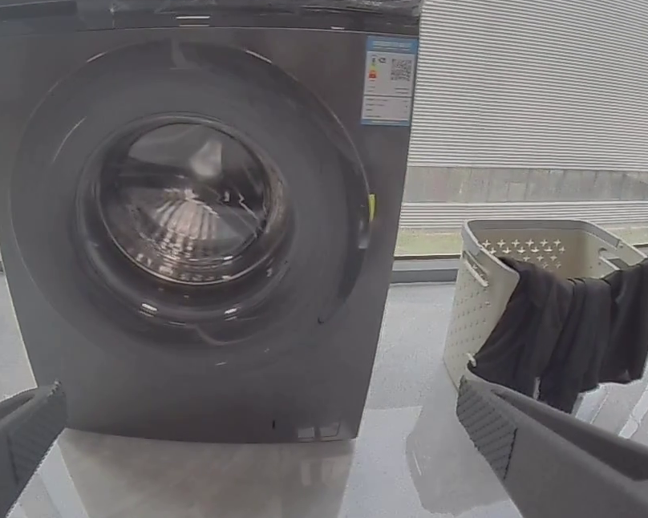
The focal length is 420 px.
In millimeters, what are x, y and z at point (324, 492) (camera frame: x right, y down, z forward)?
(11, 406, 697)

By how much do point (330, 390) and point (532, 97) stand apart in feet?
3.582

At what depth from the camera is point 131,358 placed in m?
0.620

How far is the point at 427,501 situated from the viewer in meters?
0.694

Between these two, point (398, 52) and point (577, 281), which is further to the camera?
point (577, 281)

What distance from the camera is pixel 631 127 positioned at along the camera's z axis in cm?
133.1

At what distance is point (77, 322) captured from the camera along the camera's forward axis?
0.576m

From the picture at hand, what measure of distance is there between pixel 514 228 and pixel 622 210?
0.927 metres

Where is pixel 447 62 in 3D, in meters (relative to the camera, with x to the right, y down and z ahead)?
(0.377, -0.555, 1.120)

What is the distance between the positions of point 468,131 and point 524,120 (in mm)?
207

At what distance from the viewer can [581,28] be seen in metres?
1.130

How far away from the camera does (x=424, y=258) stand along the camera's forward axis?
1.416 m

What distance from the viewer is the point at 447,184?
1304 mm

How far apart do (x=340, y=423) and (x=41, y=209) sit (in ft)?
2.004

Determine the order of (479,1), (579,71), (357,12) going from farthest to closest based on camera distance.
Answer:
(579,71) > (479,1) > (357,12)

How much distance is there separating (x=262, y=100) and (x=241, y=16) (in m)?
0.103

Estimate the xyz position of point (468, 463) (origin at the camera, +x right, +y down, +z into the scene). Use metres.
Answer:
(0.279, 0.392, 0.767)

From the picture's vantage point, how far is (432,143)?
1.231 m

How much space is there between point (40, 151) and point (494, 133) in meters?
1.238

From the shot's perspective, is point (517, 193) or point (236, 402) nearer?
point (236, 402)

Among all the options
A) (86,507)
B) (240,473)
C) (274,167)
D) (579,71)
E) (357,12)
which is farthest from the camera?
(579,71)

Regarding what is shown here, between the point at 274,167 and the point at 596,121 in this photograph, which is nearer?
the point at 274,167

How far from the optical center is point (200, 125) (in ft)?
1.560
